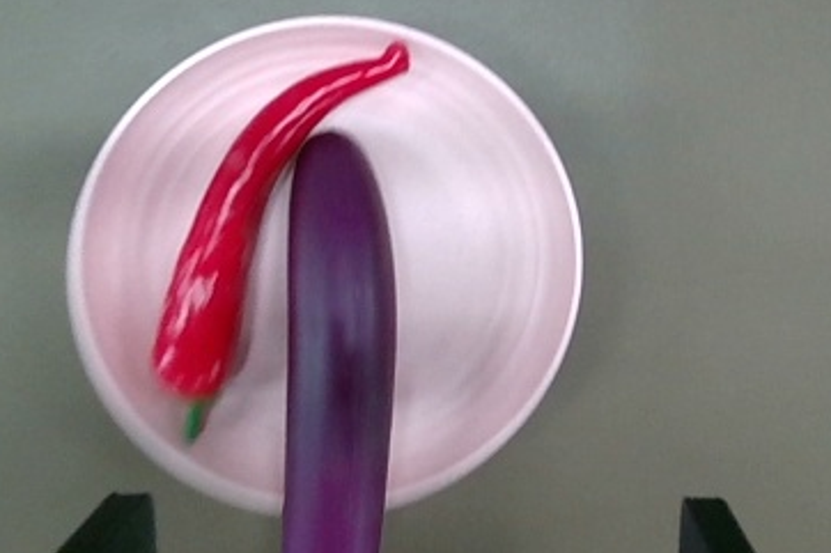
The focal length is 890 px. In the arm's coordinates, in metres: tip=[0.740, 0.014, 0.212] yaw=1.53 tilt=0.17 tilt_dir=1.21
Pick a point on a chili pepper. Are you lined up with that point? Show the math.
Chili pepper: at (203, 313)
Spot straight below the gripper: (376, 288)
Error right in the picture ≈ -0.066 m
Error up in the picture ≈ -0.013 m
Picture right, in the arm's axes = (cos(yaw), sin(yaw)) = (cos(1.53), sin(1.53)) = (0.041, 0.999)
Picture up, in the arm's axes = (-sin(yaw), cos(yaw)) = (-0.999, 0.041)
Move = error right × picture right + error up × picture up = -0.066 × (0.041, 0.999) + (-0.013) × (-0.999, 0.041) = (0.010, -0.066) m
Goal = tip + move = (0.740, 0.014) + (0.010, -0.066) = (0.750, -0.052) m
Length of the move = √(0.010² + (-0.066)²) = 0.067 m
Lined up (within 0.02 m)? 0.067 ≥ 0.02, so no
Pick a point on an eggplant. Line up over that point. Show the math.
Eggplant: at (340, 260)
Spot straight below the gripper: (376, 288)
Error right in the picture ≈ -0.012 m
Error up in the picture ≈ 0.011 m
Picture right, in the arm's axes = (cos(yaw), sin(yaw)) = (cos(1.53), sin(1.53)) = (0.041, 0.999)
Picture up, in the arm's axes = (-sin(yaw), cos(yaw)) = (-0.999, 0.041)
Move = error right × picture right + error up × picture up = -0.012 × (0.041, 0.999) + 0.011 × (-0.999, 0.041) = (-0.011, -0.012) m
Goal = tip + move = (0.740, 0.014) + (-0.011, -0.012) = (0.729, 0.002) m
Length of the move = √((-0.011)² + (-0.012)²) = 0.016 m
Lined up before moving (within 0.02 m)? 0.016 < 0.02, so yes
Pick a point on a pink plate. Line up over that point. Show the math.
Pink plate: at (474, 180)
Spot straight below the gripper: (376, 288)
Error right in the picture ≈ 0.045 m
Error up in the picture ≈ 0.032 m
Picture right, in the arm's axes = (cos(yaw), sin(yaw)) = (cos(1.53), sin(1.53)) = (0.041, 0.999)
Picture up, in the arm's axes = (-sin(yaw), cos(yaw)) = (-0.999, 0.041)
Move = error right × picture right + error up × picture up = 0.045 × (0.041, 0.999) + 0.032 × (-0.999, 0.041) = (-0.030, 0.046) m
Goal = tip + move = (0.740, 0.014) + (-0.030, 0.046) = (0.710, 0.060) m
Length of the move = √((-0.030)² + 0.046²) = 0.055 m
Lined up before moving (within 0.02 m)? 0.055 ≥ 0.02, so no
